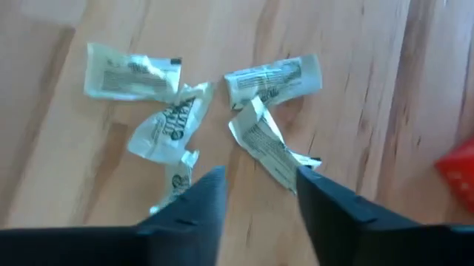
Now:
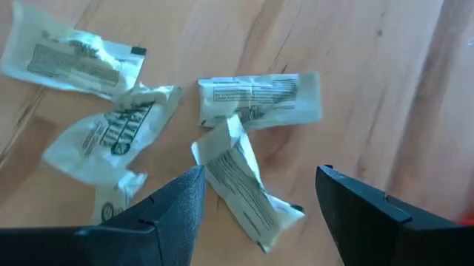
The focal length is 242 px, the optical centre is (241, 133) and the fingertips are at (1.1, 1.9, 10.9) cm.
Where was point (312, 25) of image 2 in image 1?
[305, 15]
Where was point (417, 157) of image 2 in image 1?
[409, 106]
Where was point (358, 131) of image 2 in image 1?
[356, 93]
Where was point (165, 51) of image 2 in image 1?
[195, 57]
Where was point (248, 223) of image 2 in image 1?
[280, 176]
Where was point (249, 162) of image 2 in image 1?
[273, 130]
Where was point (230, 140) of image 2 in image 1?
[256, 115]
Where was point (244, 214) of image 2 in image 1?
[276, 169]
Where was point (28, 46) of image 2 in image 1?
[99, 73]
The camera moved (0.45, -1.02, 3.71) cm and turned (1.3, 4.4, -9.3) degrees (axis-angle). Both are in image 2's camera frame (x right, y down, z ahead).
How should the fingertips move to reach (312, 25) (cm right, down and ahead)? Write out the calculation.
Match in image 1: (305, 15)
Lens distortion: small, but there's too little parallax to triangulate reliably
Estimated depth ≈ 13.4 cm
Right of the camera = (x − centre x) × depth ÷ focal length = (312 − 241) × 13.4 ÷ 242 = 3.9 cm
Down from the camera = (y − centre y) × depth ÷ focal length = (25 − 133) × 13.4 ÷ 242 = -6.0 cm
Offset = (right, down, depth) − fingertips = (3.9, -6.0, 13.4) − (1.1, 1.9, 10.9) = (2.8, -7.9, 2.5) cm
Between the fingers? no
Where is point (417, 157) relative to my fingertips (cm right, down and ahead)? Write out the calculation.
Match in image 1: (409, 106)
Lens distortion: small
Corrected for the turn = (409, 106) rotated by (-1.3, -4.4, 9.3) degrees = (384, 137)
Parallax in x = 384 − 417 = -33 px
Pixels from centre = 384 − 241 = 143 px
Depth = (focal length × move right − pixels from centre × move ahead) ÷ parallax = (242 × 0.45 − 143 × 3.71) ÷ (-33) = (108.9 − 530.53) ÷ (-33) = -421.63 ÷ (-33) = 12.8 cm
Right of the camera = (x − centre x) × depth ÷ focal length = (417 − 241) × 12.8 ÷ 242 = 9.3 cm
Down from the camera = (y − centre y) × depth ÷ focal length = (157 − 133) × 12.8 ÷ 242 = 1.3 cm
Offset = (right, down, depth) − fingertips = (9.3, 1.3, 12.8) − (1.1, 1.9, 10.9) = (8.2, -0.6, 1.9) cm
Between the fingers? no
